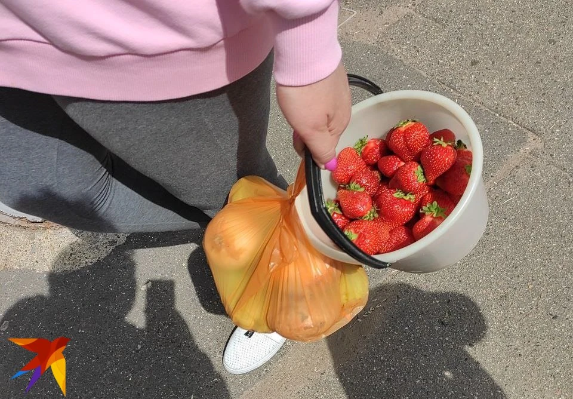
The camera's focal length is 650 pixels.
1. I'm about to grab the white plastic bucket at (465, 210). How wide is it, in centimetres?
20.2 centimetres
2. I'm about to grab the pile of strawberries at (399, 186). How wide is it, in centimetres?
17.5 centimetres
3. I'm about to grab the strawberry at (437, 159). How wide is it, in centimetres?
3.7 centimetres
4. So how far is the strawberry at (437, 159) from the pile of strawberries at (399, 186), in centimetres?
5.9 centimetres
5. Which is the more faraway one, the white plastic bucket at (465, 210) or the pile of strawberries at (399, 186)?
the pile of strawberries
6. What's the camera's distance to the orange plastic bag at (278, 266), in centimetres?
75.8 centimetres
